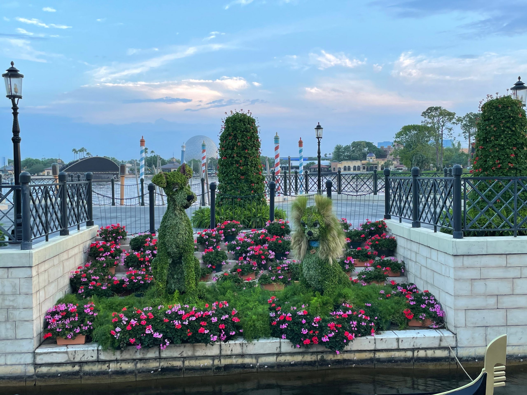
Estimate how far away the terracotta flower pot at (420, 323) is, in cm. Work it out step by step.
Edges: (408, 323), (432, 322)
Physical span ≈ 37.2 cm
Span in the image = sqrt((432 - 408)^2 + (323 - 322)^2) = 24 px
Focal length ≈ 390 px
Depth = focal length * physical span / span in the image = 390 * 37.2 / 24 = 604.5 cm
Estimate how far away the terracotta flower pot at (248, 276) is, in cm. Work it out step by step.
Edges: (240, 277), (255, 273)
Physical span ≈ 29.3 cm
Span in the image = sqrt((255 - 240)^2 + (277 - 273)^2) = 16 px
Depth = focal length * physical span / span in the image = 390 * 29.3 / 16 = 714.2 cm
